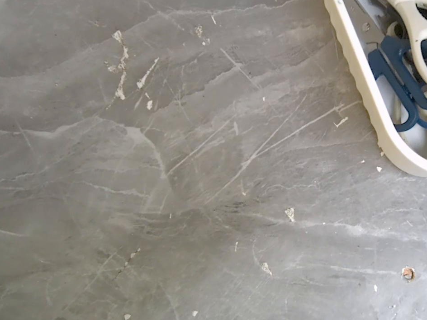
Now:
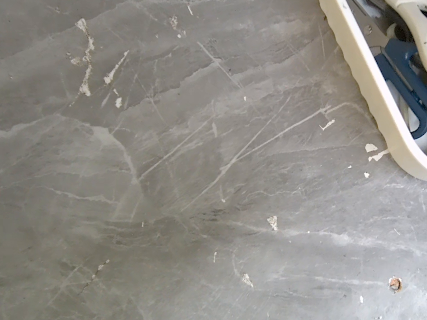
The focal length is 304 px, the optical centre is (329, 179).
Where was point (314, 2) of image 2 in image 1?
[324, 6]
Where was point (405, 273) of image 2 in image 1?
[418, 263]
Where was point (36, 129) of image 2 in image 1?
[77, 130]
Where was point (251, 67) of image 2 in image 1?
[269, 69]
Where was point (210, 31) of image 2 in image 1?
[232, 38]
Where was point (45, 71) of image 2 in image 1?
[85, 78]
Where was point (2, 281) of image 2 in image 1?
[46, 267]
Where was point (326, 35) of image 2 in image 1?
[339, 38]
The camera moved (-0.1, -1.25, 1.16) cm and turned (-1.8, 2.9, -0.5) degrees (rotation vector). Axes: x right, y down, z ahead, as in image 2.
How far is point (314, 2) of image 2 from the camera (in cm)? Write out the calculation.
Same point in image 1: (324, 6)
Lens distortion: small, but non-square pixels can throw off triangulation
Depth ≈ 26.0 cm
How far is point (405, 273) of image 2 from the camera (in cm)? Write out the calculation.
Same point in image 1: (418, 263)
Lens distortion: small, but non-square pixels can throw off triangulation
Depth ≈ 23.4 cm
